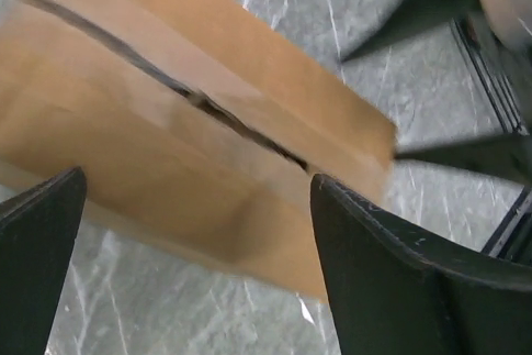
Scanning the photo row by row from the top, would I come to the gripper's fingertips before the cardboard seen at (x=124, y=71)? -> No.
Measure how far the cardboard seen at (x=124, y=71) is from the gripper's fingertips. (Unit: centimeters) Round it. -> 5 cm.
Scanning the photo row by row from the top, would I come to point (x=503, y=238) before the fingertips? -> No.
